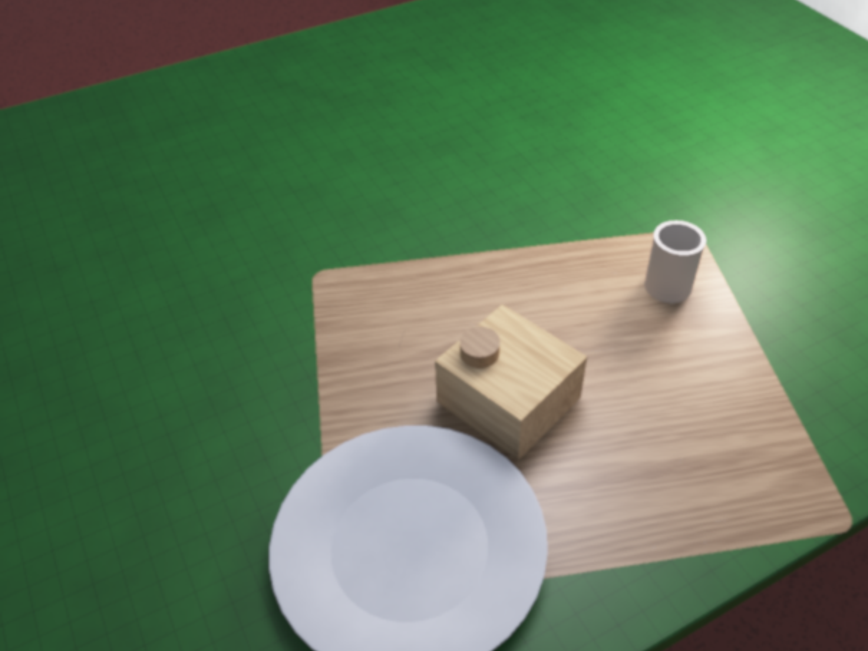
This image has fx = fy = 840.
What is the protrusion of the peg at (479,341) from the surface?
roughly 1.8 cm
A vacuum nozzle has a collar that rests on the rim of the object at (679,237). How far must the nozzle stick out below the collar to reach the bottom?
roughly 7.4 cm
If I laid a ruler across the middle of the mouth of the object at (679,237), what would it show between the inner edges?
roughly 4.9 cm
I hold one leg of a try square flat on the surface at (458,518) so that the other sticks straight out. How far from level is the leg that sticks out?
roughly 90 deg
